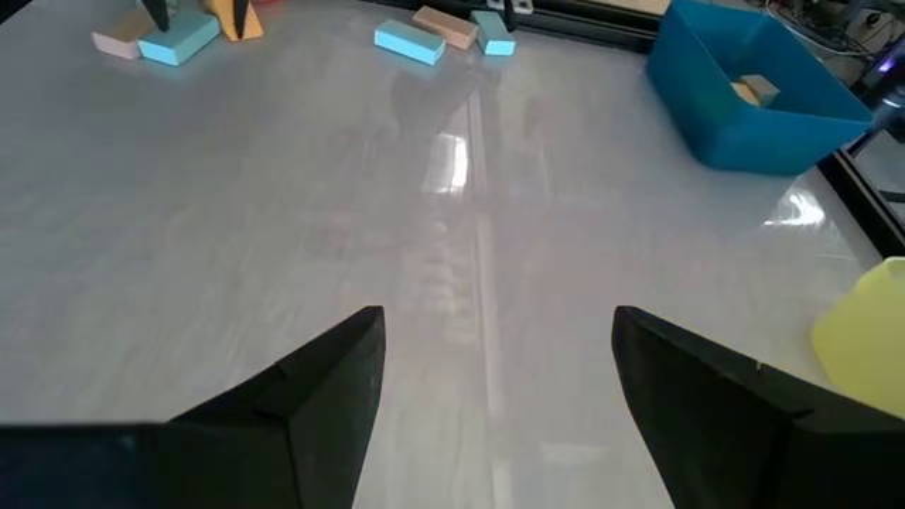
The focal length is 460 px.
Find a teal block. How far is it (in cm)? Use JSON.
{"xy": [400, 37], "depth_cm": 41.9}
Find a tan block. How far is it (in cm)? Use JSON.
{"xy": [118, 40], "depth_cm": 34.8}
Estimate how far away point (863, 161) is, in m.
2.187
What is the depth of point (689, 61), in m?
0.414
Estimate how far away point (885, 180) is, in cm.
212.7
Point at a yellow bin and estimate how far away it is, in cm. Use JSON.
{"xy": [859, 331], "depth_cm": 26.9}
